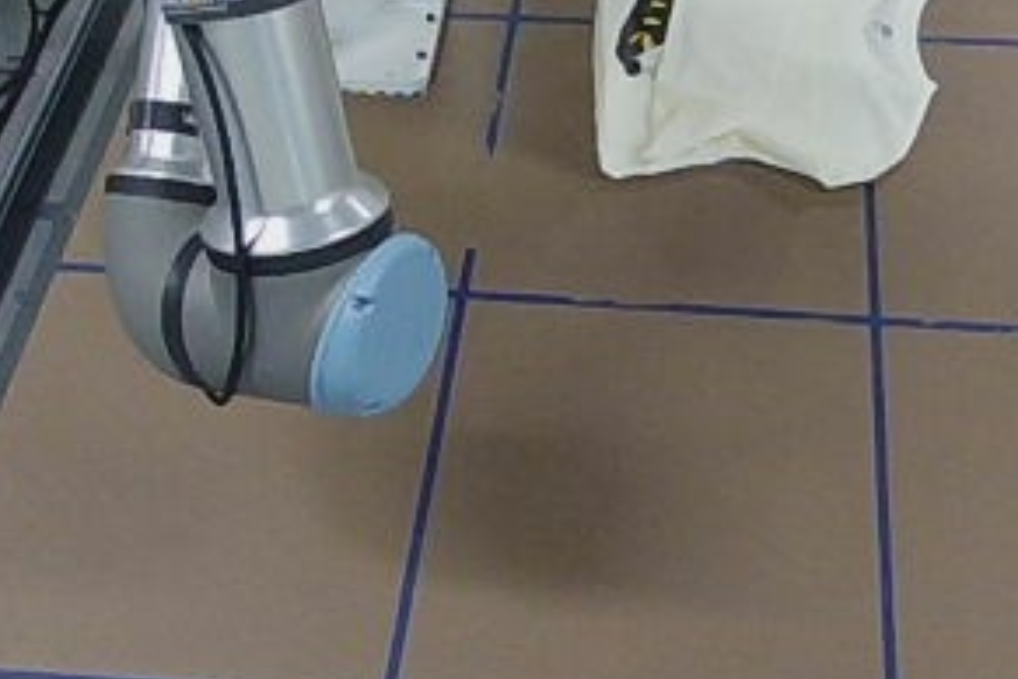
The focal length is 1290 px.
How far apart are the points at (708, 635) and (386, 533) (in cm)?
28.8
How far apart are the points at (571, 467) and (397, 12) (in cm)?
61.2
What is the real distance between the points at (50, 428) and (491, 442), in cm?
39.7
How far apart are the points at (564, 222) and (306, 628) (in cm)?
47.7
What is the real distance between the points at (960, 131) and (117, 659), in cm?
97.0
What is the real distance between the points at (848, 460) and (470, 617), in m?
0.358
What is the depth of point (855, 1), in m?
1.502
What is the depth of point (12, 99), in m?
2.428
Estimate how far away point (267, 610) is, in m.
1.066
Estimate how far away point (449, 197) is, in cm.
132.6
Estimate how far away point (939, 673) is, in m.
1.037
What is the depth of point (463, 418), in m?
1.176
